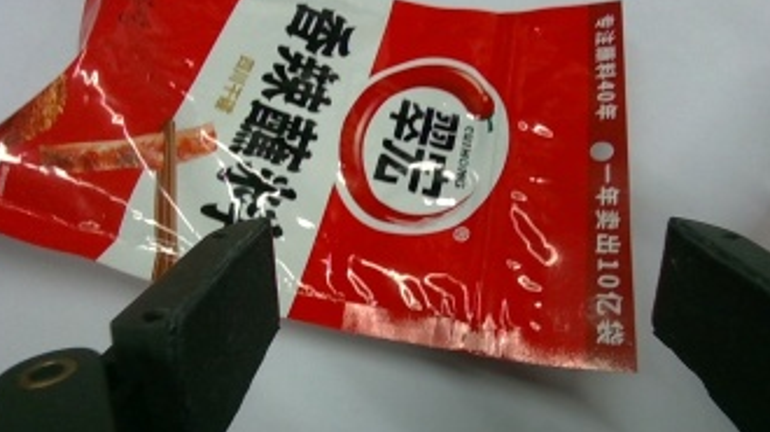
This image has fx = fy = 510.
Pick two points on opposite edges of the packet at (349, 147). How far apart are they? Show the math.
Physical size ≈ 19.2 cm
Edges: (36, 98), (628, 191)
Size in the image = √((628 - 36)² + (191 - 98)²) = 599 px
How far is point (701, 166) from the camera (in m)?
0.210
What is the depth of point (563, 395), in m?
0.157
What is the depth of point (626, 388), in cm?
16.0
